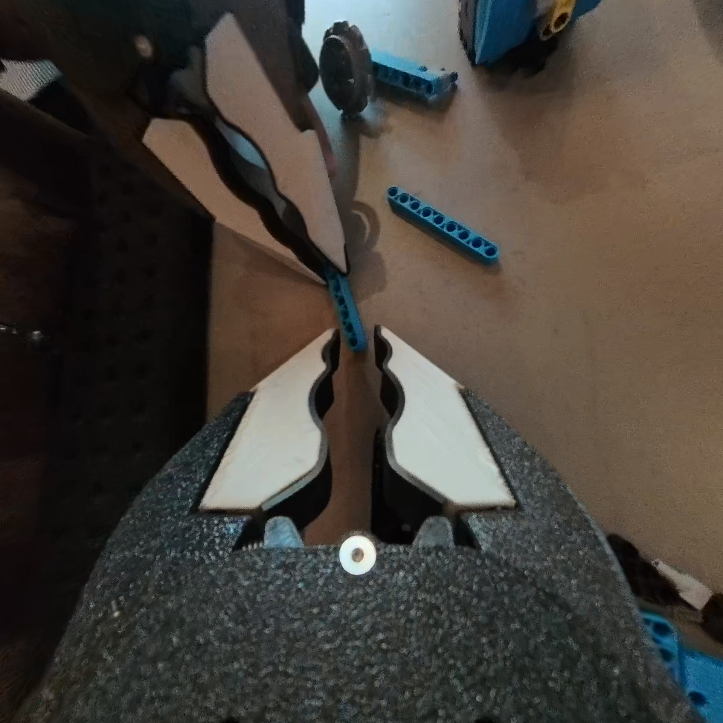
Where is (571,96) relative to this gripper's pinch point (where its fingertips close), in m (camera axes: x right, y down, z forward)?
(0.110, -0.123, 0.006)

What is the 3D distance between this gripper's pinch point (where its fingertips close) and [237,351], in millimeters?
83

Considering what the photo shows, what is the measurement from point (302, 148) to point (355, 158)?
0.07 meters

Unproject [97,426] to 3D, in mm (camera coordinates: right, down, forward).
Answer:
(-155, 38, 178)

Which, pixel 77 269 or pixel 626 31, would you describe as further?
pixel 77 269

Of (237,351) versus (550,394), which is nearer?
(550,394)

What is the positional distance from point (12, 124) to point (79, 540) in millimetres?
254

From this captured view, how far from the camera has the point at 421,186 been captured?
0.17m

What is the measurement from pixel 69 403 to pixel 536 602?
0.820 feet

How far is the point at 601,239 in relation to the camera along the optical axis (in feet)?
0.47

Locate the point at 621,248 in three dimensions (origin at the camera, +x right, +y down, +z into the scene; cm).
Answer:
(11.9, -5.2, 13.9)

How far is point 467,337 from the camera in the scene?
0.496 ft

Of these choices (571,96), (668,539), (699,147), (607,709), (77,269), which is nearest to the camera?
(607,709)

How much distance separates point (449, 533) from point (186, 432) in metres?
0.17

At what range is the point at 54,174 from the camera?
8.26 inches

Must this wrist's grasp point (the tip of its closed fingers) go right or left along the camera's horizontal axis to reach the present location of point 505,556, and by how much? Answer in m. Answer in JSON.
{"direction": "right", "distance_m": 0.027}

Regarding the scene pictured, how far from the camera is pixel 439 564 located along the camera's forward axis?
1.97 inches

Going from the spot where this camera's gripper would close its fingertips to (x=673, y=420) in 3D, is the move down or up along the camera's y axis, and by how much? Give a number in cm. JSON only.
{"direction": "down", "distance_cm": 3.9}

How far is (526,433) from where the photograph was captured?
0.14 metres

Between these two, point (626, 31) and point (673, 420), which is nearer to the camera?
point (673, 420)

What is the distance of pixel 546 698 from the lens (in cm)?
3.8

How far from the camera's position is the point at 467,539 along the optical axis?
6.0cm

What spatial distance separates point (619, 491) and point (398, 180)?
0.19 meters

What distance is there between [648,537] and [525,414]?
2.43 inches

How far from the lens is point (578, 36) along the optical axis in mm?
162

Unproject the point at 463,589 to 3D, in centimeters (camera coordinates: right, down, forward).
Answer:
(1.6, 3.6, 4.7)

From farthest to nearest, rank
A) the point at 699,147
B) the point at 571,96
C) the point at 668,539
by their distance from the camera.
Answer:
the point at 571,96, the point at 699,147, the point at 668,539
